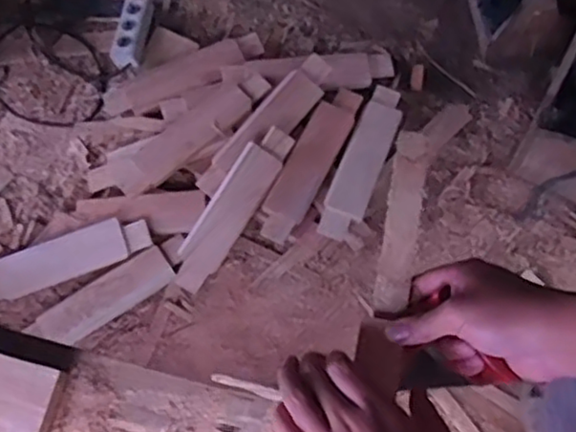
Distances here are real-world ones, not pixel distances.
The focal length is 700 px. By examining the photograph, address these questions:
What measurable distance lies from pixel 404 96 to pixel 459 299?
3.215 ft

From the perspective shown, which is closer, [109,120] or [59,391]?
[59,391]

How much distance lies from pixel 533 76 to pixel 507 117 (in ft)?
0.323

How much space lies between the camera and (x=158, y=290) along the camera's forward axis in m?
1.333

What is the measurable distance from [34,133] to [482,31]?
37.29 inches

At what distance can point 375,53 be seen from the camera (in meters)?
1.468

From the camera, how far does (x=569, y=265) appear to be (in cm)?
129.9

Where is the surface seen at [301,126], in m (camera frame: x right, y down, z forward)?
(0.026, -0.175, 1.366)

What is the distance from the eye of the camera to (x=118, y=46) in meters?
1.466

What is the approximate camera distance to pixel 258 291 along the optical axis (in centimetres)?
133.0

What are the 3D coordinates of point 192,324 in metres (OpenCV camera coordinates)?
(-0.179, 0.204, 1.321)

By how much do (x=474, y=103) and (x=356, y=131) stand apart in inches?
10.05

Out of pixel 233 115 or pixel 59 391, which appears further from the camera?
pixel 233 115

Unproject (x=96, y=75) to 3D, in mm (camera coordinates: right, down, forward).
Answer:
(-406, -298, 1503)

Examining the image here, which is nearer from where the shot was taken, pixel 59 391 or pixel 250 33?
pixel 59 391

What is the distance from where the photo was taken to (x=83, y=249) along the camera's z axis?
1360 millimetres

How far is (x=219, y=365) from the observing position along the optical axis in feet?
4.213

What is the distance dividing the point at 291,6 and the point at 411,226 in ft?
3.579

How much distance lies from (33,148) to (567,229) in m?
1.076

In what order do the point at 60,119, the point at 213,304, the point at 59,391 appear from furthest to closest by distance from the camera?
1. the point at 60,119
2. the point at 213,304
3. the point at 59,391

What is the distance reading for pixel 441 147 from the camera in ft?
4.626

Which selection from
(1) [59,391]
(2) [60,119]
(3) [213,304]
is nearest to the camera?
(1) [59,391]

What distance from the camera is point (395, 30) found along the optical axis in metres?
1.497
